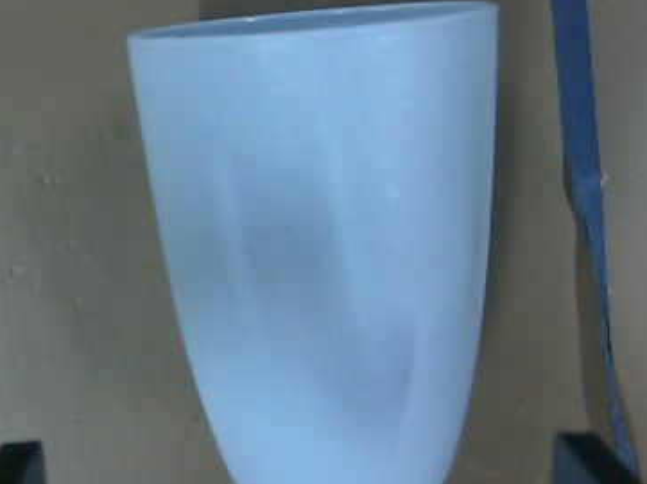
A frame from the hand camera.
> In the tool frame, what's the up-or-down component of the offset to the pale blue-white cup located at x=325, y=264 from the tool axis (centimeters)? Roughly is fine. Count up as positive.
4
